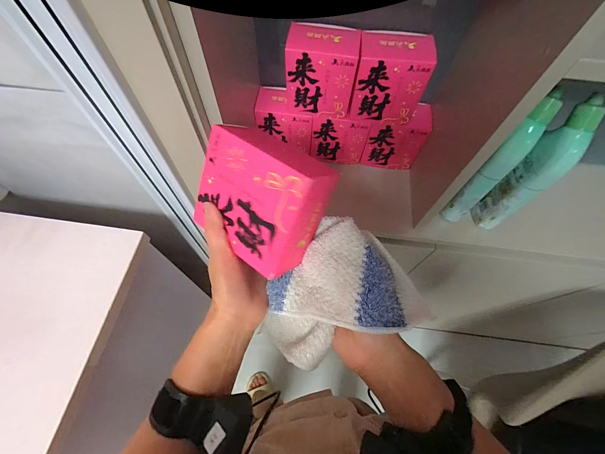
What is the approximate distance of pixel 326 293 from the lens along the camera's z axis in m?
0.264

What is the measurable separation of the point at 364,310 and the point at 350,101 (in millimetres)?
353

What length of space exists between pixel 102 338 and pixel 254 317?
24.1cm

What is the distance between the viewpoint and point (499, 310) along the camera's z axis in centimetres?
115.2

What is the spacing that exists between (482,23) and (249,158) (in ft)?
1.196

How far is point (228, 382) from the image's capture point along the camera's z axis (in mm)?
270

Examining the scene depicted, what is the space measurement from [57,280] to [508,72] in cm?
63.9

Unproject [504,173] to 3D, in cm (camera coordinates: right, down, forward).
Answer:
(29.2, -7.8, 40.9)

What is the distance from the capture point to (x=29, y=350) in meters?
0.394

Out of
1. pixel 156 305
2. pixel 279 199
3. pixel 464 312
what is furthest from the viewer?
pixel 464 312

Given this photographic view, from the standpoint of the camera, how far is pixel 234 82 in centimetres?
48.3

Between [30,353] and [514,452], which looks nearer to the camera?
[30,353]

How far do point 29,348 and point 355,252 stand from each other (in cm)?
47.2

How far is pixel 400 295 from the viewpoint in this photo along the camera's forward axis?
0.251m

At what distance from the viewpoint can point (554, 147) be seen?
37.4cm

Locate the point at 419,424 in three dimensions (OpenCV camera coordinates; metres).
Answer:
(0.097, 0.163, 0.234)

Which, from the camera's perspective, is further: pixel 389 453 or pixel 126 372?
pixel 126 372

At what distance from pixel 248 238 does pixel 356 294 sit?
0.357 ft

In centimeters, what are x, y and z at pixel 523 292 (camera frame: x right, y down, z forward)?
(78.5, 23.3, 100.5)

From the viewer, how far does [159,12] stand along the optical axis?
0.231m

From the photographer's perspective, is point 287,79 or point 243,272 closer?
point 243,272

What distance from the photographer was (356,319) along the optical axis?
0.756ft

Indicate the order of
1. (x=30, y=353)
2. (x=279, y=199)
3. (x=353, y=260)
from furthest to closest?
(x=30, y=353) > (x=353, y=260) > (x=279, y=199)
